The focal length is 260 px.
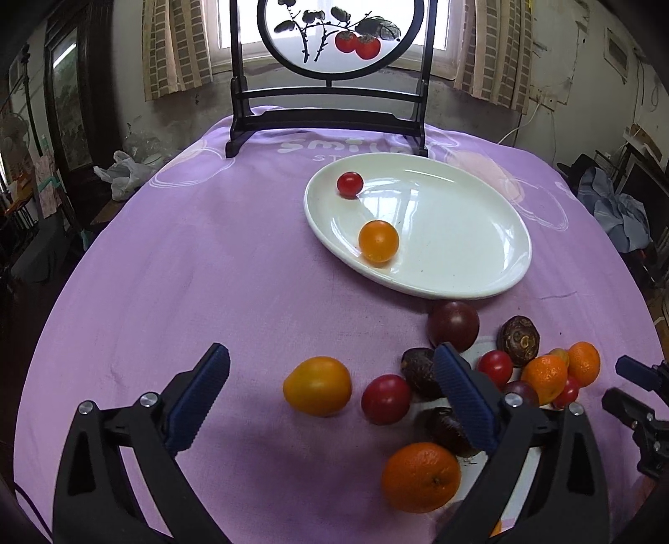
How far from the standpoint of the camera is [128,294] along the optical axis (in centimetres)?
19.7

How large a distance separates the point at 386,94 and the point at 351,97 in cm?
65.8

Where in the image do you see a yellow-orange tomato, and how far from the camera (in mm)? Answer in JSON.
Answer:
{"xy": [318, 386], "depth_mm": 135}

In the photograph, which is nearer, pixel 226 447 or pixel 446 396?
pixel 446 396

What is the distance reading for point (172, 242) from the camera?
24.4cm

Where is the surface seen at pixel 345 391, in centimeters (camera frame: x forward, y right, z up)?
(13.9, 0.8, -6.7)

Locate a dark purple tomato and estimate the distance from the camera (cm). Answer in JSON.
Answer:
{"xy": [454, 325], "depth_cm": 16.0}

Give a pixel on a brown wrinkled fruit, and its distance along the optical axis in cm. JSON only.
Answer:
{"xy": [519, 341], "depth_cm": 16.1}

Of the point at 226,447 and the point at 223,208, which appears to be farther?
the point at 223,208

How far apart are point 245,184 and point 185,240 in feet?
0.39

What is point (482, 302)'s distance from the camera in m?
0.21

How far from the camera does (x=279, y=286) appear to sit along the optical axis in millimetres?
214

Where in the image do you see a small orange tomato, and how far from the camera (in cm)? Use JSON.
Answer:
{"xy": [379, 242], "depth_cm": 20.9}

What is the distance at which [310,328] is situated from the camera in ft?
0.62

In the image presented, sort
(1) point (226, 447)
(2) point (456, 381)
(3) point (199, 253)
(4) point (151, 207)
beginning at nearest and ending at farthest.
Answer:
(2) point (456, 381) → (1) point (226, 447) → (3) point (199, 253) → (4) point (151, 207)

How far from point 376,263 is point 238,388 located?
0.501ft

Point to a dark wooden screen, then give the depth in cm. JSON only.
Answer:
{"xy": [330, 84], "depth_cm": 36.8}

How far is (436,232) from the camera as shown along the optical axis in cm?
26.2

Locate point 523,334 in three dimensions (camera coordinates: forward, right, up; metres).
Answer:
(0.162, 0.157, -0.048)

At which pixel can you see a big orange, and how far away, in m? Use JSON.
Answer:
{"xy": [421, 477], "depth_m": 0.094}

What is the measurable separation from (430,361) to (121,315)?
0.26m

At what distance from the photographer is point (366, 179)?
1.048 ft

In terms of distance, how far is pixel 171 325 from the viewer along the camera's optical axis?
0.599ft
